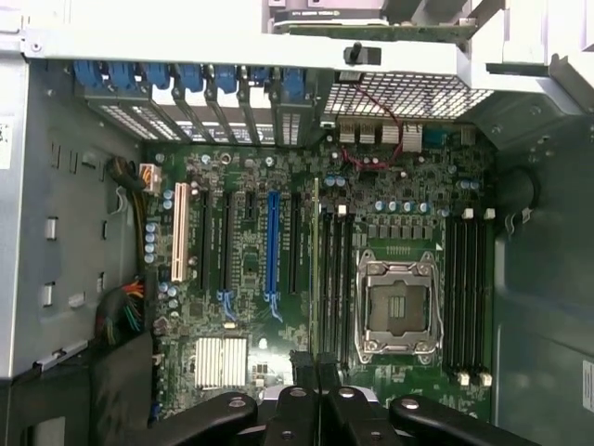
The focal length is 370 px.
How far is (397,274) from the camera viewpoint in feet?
1.083

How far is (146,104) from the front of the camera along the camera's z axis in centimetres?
23.6

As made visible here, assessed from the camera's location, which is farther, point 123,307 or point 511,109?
point 123,307

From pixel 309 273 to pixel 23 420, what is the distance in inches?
8.59

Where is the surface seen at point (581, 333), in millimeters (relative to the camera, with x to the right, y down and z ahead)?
(189, 70, 239)

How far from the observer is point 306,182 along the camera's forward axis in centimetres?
33.6

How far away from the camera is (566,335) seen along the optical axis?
0.252 meters

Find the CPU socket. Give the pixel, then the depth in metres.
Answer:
(398, 309), 0.331 metres

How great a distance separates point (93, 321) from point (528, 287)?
0.336 metres

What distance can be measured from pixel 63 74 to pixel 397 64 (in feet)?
0.629

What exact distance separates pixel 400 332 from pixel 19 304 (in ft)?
0.928

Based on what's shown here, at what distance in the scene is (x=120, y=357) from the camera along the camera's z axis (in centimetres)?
24.7

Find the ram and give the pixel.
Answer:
(316,261)

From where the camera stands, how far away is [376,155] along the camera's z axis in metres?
0.336

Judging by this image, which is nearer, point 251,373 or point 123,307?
point 123,307

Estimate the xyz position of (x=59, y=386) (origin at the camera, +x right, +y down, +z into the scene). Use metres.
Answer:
(-0.130, 0.088, 0.199)

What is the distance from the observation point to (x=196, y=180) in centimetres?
33.3

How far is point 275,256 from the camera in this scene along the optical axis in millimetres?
328

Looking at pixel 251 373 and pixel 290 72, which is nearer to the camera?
pixel 290 72
